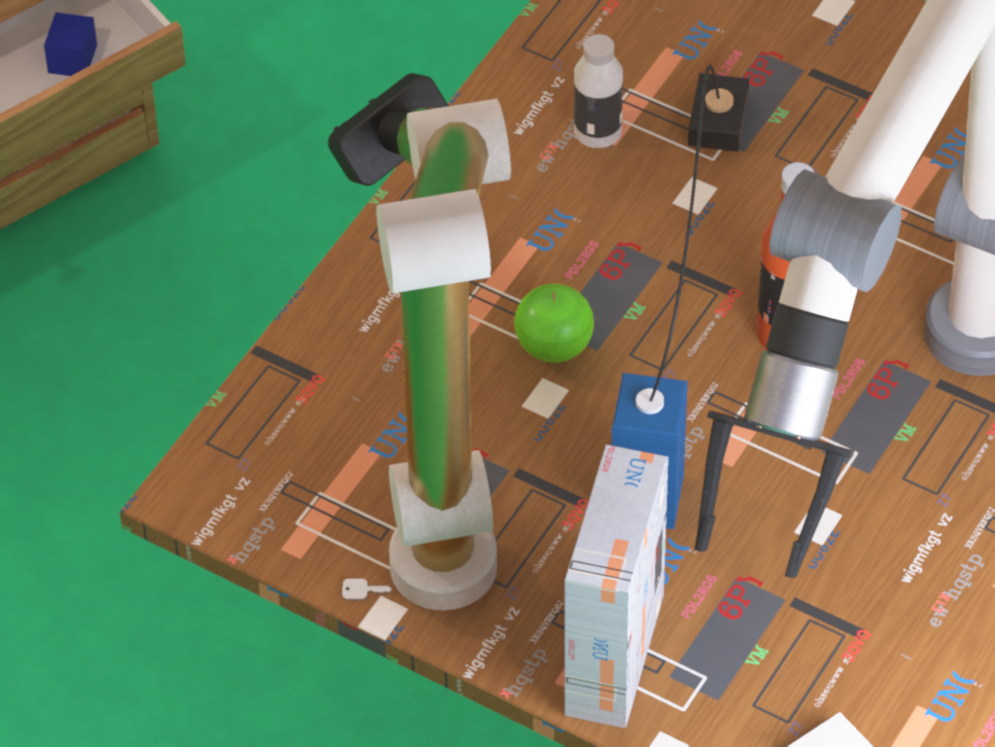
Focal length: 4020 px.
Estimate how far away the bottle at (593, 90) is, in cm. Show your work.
Actual span: about 4.7 cm
Opposite edges: (574, 90), (622, 90)
Span in pixels = 622 - 574 = 48 px
Distance = focal length * actual span / span in pixels = 4020 * 4.7 / 48 = 393.6 cm
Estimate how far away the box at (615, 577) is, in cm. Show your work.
Actual span: about 25.6 cm
Opposite edges: (586, 719), (642, 451)
Span in pixels = sqrt((642 - 586)^2 + (719 - 451)^2) = 274 px
Distance = focal length * actual span / span in pixels = 4020 * 25.6 / 274 = 375.6 cm
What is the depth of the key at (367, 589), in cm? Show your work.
Actual span: about 4.4 cm
Opposite edges: (343, 589), (391, 589)
Span in pixels = 391 - 343 = 48 px
Distance = focal length * actual span / span in pixels = 4020 * 4.4 / 48 = 368.5 cm
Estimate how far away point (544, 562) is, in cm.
371.8
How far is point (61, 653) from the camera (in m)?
4.532
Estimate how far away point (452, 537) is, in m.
3.620
